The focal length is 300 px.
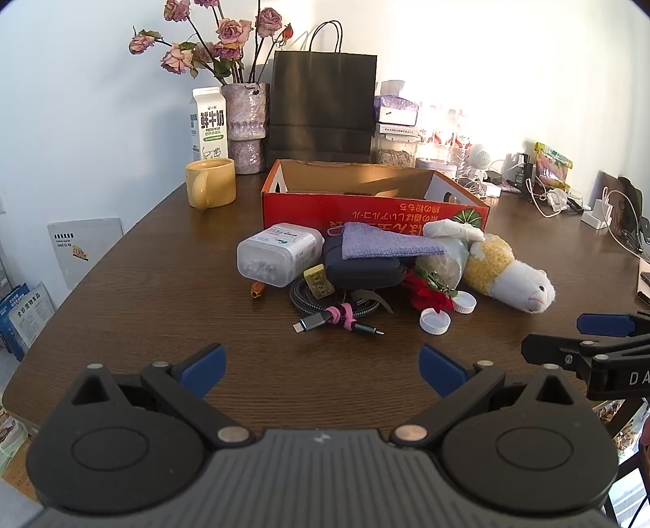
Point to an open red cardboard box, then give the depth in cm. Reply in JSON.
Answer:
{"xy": [366, 209], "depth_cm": 39.2}

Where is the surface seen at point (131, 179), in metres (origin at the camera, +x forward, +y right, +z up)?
(0.821, -0.626, 0.300)

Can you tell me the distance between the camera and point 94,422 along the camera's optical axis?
51 mm

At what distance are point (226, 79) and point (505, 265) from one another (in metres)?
0.738

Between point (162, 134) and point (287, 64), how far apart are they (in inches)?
17.08

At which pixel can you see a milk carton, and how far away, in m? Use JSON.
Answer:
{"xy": [209, 124], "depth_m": 0.614}

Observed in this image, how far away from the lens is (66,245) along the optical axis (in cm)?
90.7

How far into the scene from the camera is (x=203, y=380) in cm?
10.5

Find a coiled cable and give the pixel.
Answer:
[337,315]

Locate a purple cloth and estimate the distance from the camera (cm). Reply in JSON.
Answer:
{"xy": [384, 246], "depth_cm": 28.3}

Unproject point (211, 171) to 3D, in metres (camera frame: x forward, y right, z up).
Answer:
(0.488, -0.196, 0.175)

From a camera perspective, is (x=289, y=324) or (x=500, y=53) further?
(x=500, y=53)

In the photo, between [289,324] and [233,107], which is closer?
[289,324]

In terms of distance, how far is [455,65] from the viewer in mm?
686

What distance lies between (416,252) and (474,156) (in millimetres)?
723

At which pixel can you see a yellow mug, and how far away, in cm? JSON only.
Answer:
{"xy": [211, 183], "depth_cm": 49.8}

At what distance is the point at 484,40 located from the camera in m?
0.630

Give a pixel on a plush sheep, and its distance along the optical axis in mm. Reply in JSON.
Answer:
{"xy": [508, 270], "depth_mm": 292}

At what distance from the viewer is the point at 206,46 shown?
1.849 ft

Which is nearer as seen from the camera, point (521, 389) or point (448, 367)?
point (521, 389)

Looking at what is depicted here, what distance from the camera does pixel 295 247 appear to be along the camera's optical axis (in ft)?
0.992

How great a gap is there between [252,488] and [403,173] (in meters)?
0.623

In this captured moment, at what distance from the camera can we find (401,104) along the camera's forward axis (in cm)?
64.1
